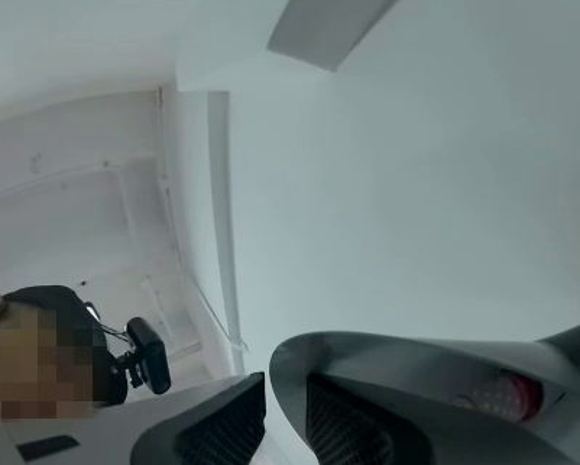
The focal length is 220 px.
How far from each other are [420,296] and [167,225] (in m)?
1.753

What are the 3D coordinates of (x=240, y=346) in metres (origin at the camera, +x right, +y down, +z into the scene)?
(-0.269, 0.614, 1.064)

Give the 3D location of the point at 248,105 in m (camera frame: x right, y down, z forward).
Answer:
(-0.112, -0.348, 0.560)

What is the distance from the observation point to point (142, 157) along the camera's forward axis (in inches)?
50.70

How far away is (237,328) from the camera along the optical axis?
106.7cm

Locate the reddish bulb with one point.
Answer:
(501, 397)

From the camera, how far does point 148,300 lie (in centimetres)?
171.2

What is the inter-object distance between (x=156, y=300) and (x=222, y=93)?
6.051 feet

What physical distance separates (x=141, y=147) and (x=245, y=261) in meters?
1.146

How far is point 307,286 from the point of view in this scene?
51.6 centimetres

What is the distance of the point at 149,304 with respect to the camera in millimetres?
1736

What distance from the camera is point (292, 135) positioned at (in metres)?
0.448

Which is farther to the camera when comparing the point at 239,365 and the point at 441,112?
the point at 239,365

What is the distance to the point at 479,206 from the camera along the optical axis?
0.695ft

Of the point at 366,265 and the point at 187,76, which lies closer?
the point at 366,265

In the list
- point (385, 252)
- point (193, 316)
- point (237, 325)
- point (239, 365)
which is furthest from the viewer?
point (193, 316)

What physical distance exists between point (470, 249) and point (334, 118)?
0.289 meters

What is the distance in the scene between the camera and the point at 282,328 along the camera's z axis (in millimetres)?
672
